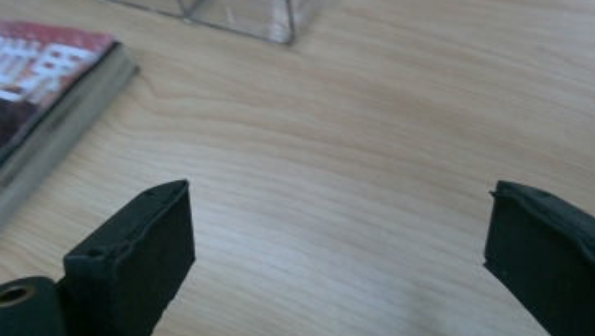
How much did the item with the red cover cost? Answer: The photo doesn't show its price, so I can't tell.
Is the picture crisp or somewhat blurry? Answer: It is somewhat blurry, with soft detail across the scene.
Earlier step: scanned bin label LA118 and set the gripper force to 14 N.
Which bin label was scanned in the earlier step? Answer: LA118
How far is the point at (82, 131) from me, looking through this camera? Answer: 195 mm.
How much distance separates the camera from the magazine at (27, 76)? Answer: 202 mm.
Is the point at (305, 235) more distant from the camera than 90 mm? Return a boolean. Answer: True
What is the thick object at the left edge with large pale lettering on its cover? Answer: It looks like a book, lying on the table.
